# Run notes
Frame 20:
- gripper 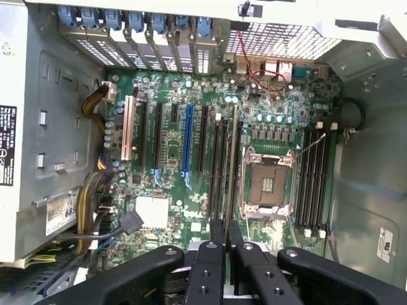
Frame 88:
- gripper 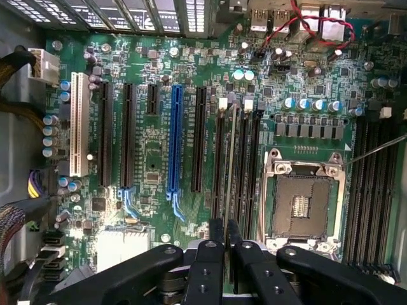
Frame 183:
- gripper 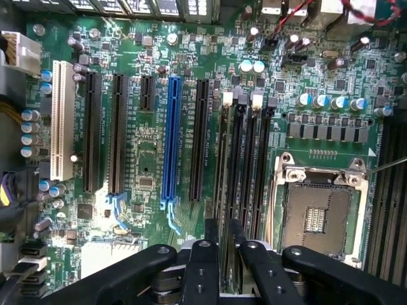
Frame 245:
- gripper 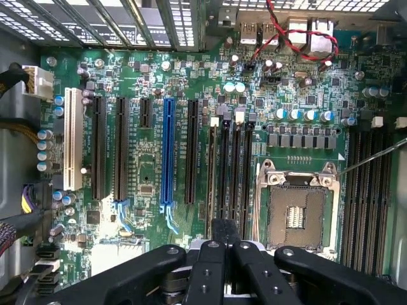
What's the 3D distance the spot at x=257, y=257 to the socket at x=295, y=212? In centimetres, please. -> 13.9 cm.
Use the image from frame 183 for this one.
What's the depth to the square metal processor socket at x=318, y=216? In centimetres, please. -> 19.5 cm.
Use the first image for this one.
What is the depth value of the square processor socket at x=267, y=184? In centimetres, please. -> 34.8 cm.
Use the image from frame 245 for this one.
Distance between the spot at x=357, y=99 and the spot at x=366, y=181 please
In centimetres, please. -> 7.3 cm.
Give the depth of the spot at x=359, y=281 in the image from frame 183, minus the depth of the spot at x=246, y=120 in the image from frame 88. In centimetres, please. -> -13.3 cm.
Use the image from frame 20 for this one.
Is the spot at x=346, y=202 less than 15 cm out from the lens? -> Nope.
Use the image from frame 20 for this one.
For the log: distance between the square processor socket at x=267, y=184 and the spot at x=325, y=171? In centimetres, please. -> 8.3 cm.
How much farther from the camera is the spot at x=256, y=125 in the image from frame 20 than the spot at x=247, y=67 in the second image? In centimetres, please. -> 12.9 cm.
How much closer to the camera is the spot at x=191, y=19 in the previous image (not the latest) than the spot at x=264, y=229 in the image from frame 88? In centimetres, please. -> 4.2 cm.
